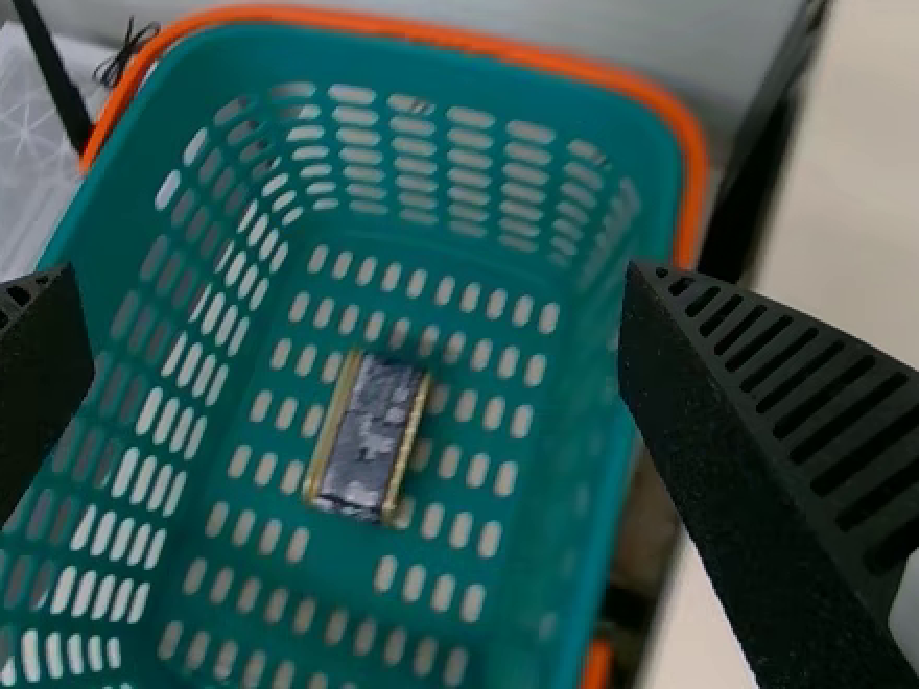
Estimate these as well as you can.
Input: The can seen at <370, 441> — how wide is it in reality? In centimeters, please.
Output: 5.2 centimeters
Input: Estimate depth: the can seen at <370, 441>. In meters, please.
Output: 0.468 meters
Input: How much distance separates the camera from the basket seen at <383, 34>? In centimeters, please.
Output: 42.5 centimeters
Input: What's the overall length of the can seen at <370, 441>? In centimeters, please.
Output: 9.1 centimeters
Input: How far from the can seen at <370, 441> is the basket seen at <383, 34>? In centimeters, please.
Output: 22.5 centimeters
